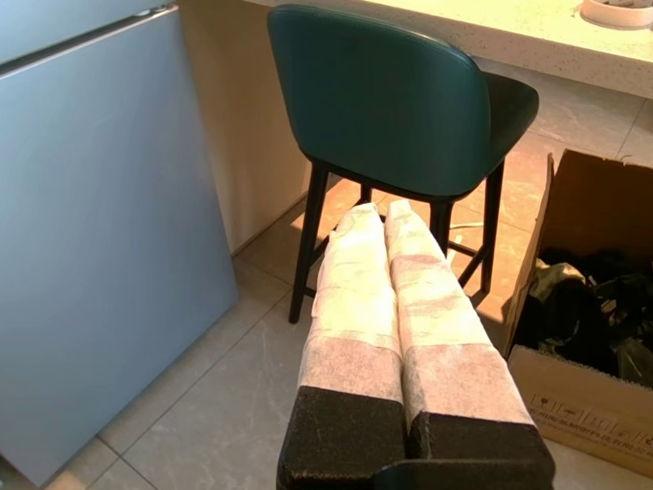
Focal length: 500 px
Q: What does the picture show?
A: A gripper with tape-wrapped fingers points toward a chair at a counter in a tiled room.
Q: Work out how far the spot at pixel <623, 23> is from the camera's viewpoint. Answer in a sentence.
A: I'd say 61.3 centimetres.
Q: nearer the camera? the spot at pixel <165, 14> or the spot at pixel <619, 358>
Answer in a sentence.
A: That's the spot at pixel <165, 14>.
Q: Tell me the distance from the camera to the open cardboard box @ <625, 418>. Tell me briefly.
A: 88.0 centimetres or so.
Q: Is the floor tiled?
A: Yes, it's tiled.
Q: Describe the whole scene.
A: A dark teal bar stool with black legs stands by a pale speckled counter on a tiled floor. A smooth grey-blue appliance that looks like a fridge is on the left, and an open cardboard box holding dark items is on the right. Two gripper fingers wrapped in whitish tape reach in from the bottom.
